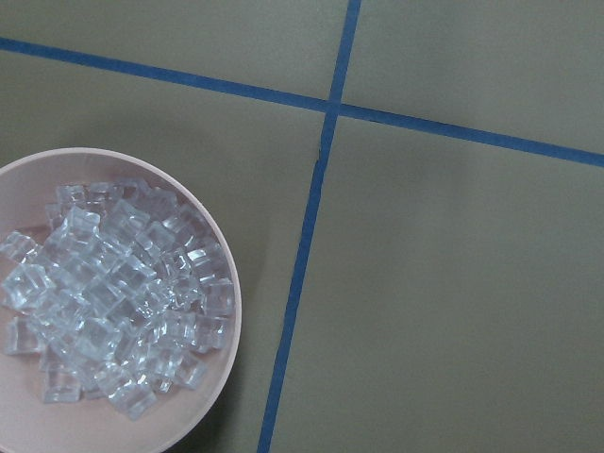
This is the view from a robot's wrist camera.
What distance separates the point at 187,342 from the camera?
About 31.7 cm
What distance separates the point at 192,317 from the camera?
About 31.5 cm
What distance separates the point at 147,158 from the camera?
About 36.4 cm
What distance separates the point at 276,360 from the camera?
About 36.3 cm
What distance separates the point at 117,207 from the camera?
About 30.4 cm
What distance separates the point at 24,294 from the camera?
About 30.7 cm
